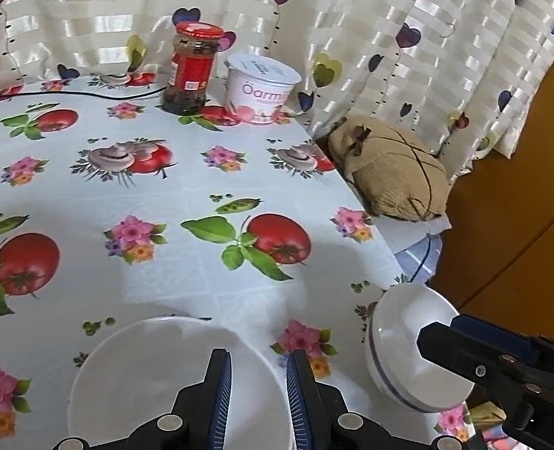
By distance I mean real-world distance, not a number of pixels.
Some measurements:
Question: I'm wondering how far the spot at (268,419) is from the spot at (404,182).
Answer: 56.9cm

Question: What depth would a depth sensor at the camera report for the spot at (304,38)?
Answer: 49.2cm

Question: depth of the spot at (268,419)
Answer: 14.3cm

